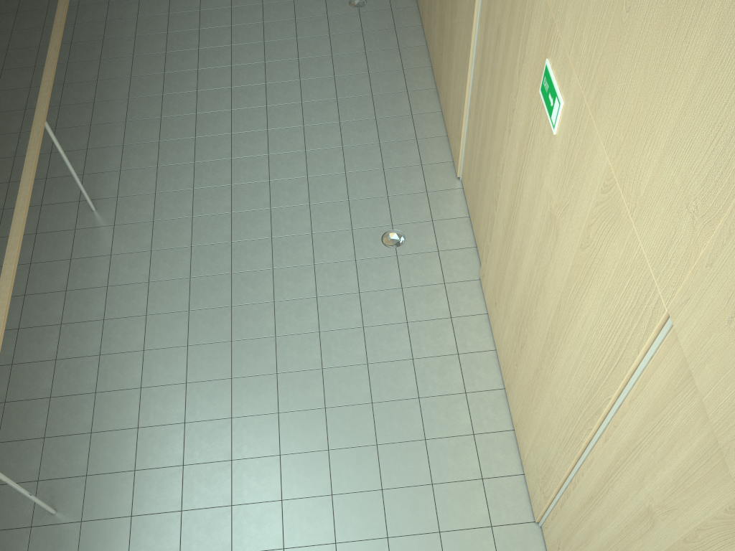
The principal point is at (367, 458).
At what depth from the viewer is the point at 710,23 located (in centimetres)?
155

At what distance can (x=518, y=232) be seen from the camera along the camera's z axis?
345cm

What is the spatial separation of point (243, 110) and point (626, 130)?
14.8ft

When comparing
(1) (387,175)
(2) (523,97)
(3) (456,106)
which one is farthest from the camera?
(1) (387,175)

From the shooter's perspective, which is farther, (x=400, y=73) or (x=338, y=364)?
(x=400, y=73)

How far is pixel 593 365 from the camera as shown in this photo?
256 cm

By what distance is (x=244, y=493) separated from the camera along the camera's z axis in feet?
12.9

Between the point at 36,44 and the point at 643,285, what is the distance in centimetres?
690

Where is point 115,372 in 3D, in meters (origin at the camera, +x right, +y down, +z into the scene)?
(-1.81, -0.61, 4.38)

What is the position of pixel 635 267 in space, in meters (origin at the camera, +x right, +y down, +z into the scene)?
(0.92, -0.65, 2.10)

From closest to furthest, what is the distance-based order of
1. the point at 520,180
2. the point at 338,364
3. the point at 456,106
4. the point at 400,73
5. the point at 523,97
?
the point at 523,97, the point at 520,180, the point at 338,364, the point at 456,106, the point at 400,73

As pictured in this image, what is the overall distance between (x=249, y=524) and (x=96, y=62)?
5.15m

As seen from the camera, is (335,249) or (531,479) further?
(335,249)

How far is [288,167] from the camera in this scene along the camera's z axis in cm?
521

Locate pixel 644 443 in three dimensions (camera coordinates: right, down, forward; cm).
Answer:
(102, -5, 224)

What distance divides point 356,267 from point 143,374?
70.1 inches

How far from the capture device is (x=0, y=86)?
5868 mm

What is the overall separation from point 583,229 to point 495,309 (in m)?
1.69

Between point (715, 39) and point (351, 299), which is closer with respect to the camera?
point (715, 39)

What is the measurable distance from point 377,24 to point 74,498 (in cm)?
537

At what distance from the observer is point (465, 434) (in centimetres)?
405

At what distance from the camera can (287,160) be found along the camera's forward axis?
5.25 meters

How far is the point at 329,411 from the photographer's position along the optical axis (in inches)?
164
